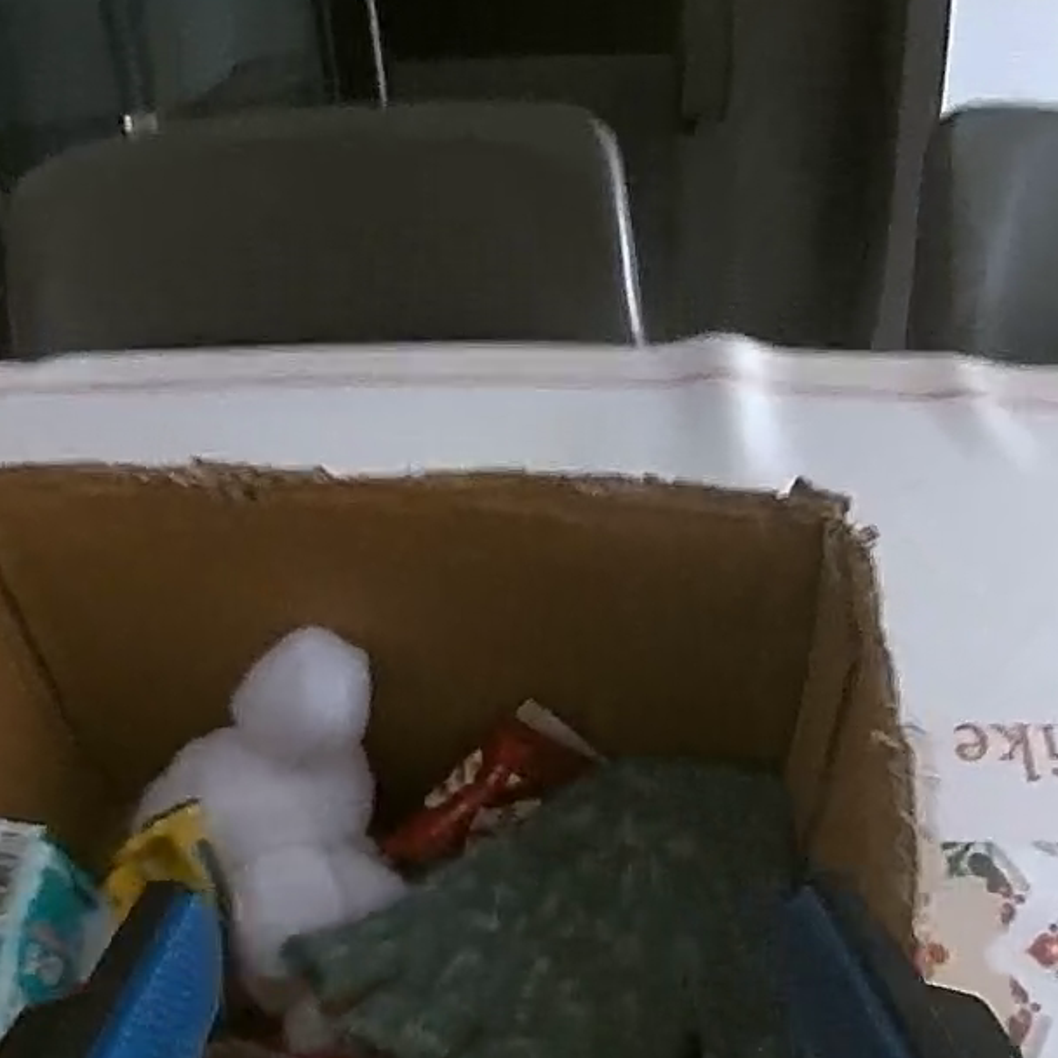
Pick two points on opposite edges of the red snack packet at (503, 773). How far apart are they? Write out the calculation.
Actual size: about 6.0 cm
Endpoints: (389, 857), (567, 727)
Apparent size = sqrt((567 - 389)^2 + (857 - 727)^2) = 220 px
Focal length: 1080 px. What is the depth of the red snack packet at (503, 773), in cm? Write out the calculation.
Distance = focal length * actual size / apparent size = 1080 * 6.0 / 220 = 29.5 cm
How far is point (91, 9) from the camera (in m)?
1.277
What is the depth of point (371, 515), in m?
0.247
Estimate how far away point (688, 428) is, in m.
0.497
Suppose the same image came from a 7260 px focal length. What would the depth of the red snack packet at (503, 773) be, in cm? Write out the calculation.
Distance = focal length * actual size / apparent size = 7260 * 6.0 / 220 = 198.0 cm
